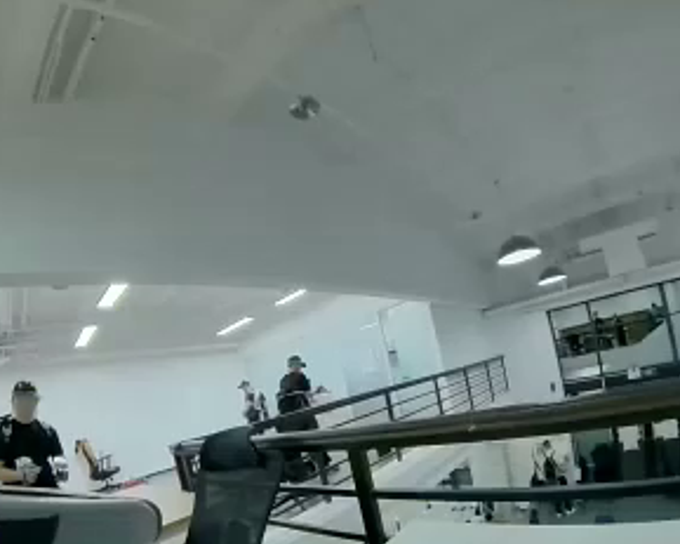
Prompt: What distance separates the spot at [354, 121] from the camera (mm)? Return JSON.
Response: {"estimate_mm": 3316}

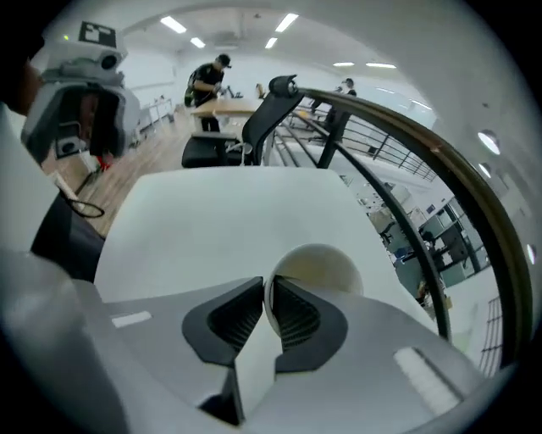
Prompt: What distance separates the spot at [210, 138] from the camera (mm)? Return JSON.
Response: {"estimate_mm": 561}

